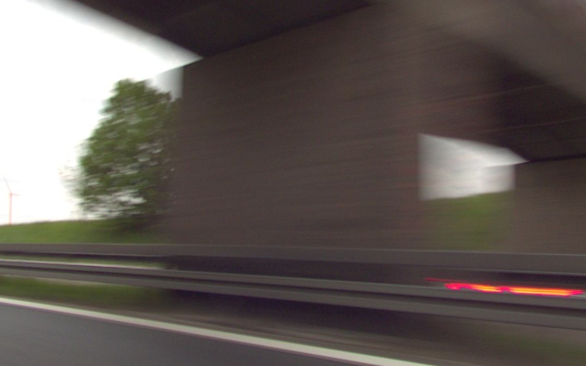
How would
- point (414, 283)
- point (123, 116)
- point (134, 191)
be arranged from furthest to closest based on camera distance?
1. point (134, 191)
2. point (123, 116)
3. point (414, 283)

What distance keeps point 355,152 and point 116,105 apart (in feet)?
117

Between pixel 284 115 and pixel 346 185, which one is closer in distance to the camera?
pixel 346 185

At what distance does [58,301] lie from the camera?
36.2ft

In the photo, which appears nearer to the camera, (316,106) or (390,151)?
(390,151)

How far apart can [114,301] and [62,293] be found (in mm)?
2271

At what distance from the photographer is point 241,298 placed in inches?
364

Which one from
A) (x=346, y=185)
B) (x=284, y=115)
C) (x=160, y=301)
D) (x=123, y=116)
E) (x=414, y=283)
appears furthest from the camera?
(x=123, y=116)

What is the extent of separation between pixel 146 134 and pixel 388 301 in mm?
34090

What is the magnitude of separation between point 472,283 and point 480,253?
0.42 m

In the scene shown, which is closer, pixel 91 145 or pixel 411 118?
pixel 411 118

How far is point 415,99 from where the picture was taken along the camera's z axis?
769cm

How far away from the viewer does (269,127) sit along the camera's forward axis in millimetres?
9266

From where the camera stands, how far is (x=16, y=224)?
55.6 m

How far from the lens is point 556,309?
19.0 feet

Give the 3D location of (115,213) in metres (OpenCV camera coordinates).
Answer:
(-13.09, 2.21, 42.28)

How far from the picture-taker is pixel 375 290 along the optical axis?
710 cm

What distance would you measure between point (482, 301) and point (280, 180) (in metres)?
3.72

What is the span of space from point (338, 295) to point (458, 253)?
62.8 inches

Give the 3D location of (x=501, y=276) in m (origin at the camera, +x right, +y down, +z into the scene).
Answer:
(3.09, 1.35, 8.65)

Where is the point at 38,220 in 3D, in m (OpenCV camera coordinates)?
(-23.63, 3.39, 53.01)

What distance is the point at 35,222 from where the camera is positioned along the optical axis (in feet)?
173

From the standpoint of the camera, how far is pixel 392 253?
23.8ft
